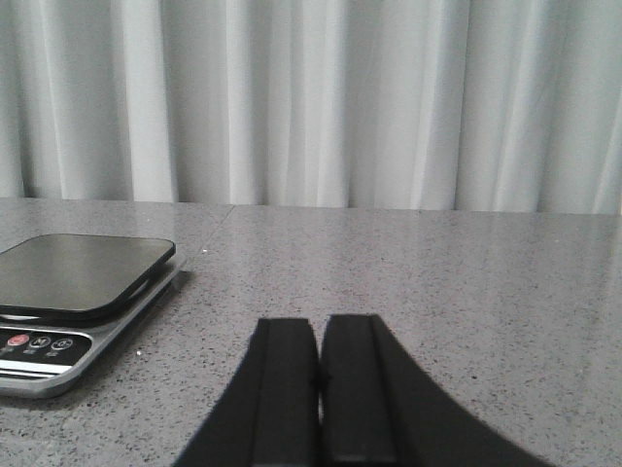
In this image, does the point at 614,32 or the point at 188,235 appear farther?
the point at 614,32

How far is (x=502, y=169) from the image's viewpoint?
0.70m

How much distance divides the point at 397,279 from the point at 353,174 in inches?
11.79

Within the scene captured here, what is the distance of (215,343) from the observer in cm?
35.3

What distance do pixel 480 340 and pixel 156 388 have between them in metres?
0.24

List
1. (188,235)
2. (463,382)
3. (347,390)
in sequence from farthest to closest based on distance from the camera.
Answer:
(188,235) → (463,382) → (347,390)

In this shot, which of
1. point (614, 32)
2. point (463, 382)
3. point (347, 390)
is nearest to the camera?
point (347, 390)

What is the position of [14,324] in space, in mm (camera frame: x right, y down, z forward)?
(-198, 69, 326)

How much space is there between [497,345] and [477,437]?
0.33m

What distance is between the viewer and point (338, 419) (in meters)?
0.08

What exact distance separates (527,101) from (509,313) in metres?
0.37

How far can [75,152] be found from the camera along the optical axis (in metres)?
0.73

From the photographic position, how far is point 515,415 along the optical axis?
289 mm

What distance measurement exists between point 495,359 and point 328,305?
138mm

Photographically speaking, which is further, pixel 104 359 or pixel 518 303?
pixel 518 303

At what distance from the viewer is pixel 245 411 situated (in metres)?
0.08

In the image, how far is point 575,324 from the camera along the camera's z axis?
397 mm

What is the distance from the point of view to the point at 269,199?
0.76m

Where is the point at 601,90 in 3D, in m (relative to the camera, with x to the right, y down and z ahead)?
(0.402, -0.180, 0.663)

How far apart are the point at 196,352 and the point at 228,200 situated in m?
0.43

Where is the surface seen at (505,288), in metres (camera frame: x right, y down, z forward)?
(0.189, 0.063, 0.460)

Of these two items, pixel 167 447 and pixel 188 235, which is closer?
pixel 167 447

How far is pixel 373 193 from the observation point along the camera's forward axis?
0.74 m
